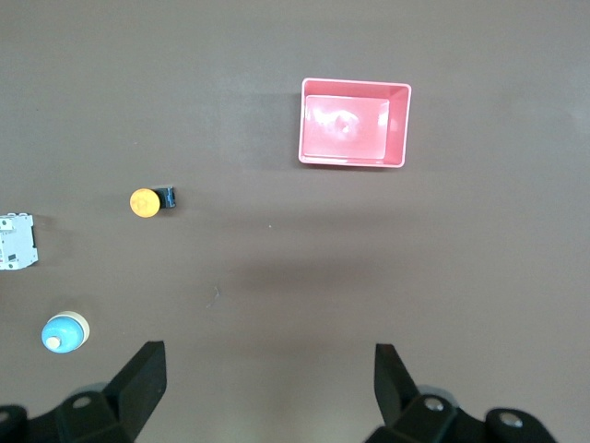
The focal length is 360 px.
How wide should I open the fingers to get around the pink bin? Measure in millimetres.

153 millimetres.

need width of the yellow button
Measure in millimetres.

38 millimetres.

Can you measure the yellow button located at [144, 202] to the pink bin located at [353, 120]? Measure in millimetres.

323 millimetres.

